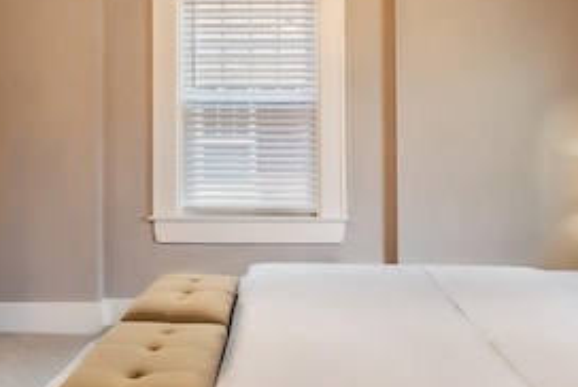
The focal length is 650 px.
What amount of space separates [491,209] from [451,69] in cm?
92

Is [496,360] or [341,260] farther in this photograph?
[341,260]

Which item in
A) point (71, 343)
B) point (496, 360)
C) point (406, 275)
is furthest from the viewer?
point (71, 343)

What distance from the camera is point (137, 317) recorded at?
2532 millimetres

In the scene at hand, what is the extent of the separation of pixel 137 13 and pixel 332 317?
8.73 ft

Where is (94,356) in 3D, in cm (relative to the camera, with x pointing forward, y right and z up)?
(204, -61, -50)

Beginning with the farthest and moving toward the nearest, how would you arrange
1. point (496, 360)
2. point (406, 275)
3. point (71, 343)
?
1. point (71, 343)
2. point (406, 275)
3. point (496, 360)

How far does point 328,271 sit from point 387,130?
1.42 m

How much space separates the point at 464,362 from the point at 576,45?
9.45ft

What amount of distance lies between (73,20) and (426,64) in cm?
225

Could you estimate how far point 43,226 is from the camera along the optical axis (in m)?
4.12

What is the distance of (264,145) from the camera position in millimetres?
4216

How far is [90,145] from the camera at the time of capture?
4092 millimetres

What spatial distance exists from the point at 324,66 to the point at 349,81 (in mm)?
192

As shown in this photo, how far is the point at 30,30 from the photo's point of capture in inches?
158

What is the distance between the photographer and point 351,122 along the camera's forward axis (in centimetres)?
417

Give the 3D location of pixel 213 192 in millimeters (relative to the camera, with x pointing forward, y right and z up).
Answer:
(4239, -497, 17)

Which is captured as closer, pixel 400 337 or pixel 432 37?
pixel 400 337

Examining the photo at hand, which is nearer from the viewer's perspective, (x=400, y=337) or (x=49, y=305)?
(x=400, y=337)

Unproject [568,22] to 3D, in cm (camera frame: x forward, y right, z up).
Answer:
(405, 175, 108)

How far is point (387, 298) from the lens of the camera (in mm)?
2604

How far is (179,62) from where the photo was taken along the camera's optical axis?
414 centimetres

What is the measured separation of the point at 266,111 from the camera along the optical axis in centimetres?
419
